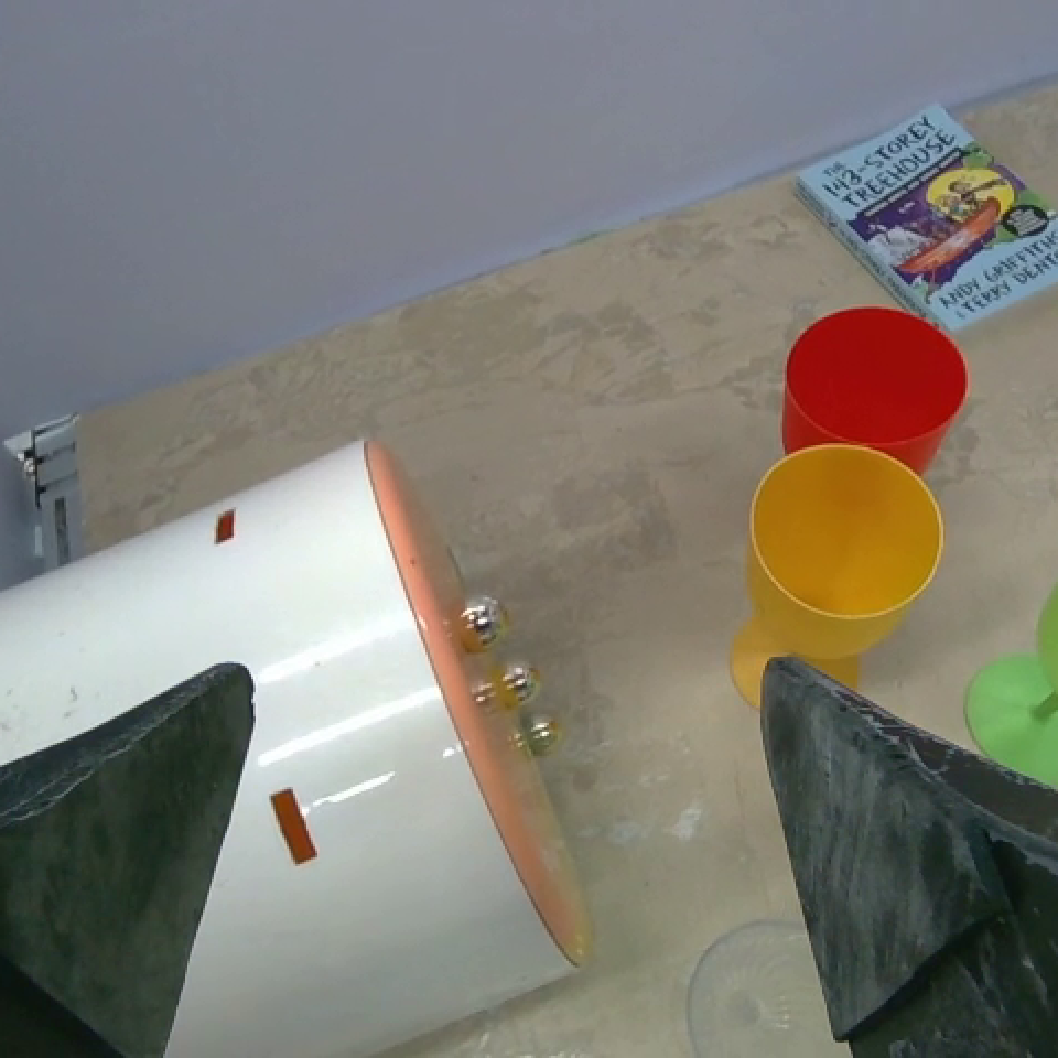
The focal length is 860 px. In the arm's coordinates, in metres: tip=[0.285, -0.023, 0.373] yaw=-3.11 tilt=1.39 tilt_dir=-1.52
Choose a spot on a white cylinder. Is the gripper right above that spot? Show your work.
White cylinder: at (395, 893)
Where the gripper would land: (617, 941)
Gap right in the image ≈ -0.054 m
Gap up in the image ≈ -0.012 m, ignoring height (the point only appears above the landing spot because of the viewpoint)
Image right, in the arm's axes = (cos(yaw), sin(yaw)) = (cos(-3.11), sin(-3.11)) = (-1.000, -0.032)
Image up, in the arm's axes = (-sin(yaw), cos(yaw)) = (0.032, -1.000)
Move = gap right * image right + gap up * image up = -0.054 * (-1.000, -0.032) + (-0.012) * (0.032, -1.000) = (0.054, 0.014) m
Goal = tip + move = (0.285, -0.023) + (0.054, 0.014) = (0.339, -0.009) m
Length of the move = sqrt(0.054^2 + 0.014^2) = 0.056 m
Lined up (within 0.02 m)? 0.056 >= 0.02, so no
